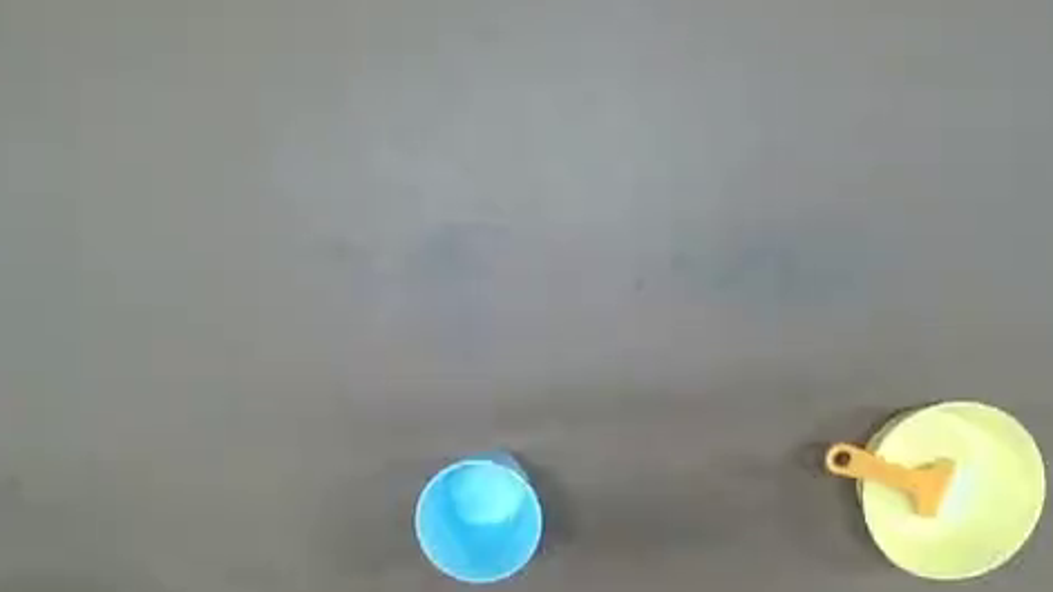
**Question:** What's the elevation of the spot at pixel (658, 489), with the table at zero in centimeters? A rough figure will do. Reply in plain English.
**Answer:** It's 0 centimetres up.

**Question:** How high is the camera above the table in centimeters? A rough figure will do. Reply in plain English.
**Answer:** It's 59 centimetres up.

